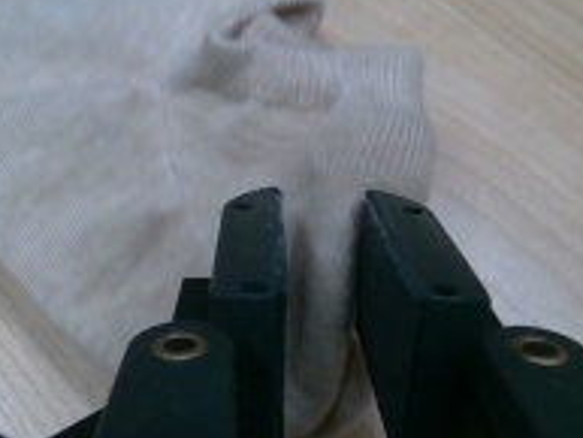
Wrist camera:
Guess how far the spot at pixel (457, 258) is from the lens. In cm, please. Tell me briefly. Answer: The spot at pixel (457, 258) is at a depth of 8.2 cm.
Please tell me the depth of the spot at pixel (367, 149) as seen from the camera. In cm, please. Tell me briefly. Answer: From where the picture was taken, the spot at pixel (367, 149) is about 11.1 cm away.
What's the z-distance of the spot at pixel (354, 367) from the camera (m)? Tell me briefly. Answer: In camera coordinates, the spot at pixel (354, 367) has a depth of 0.097 m.
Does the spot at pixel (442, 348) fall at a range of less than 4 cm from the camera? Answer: no
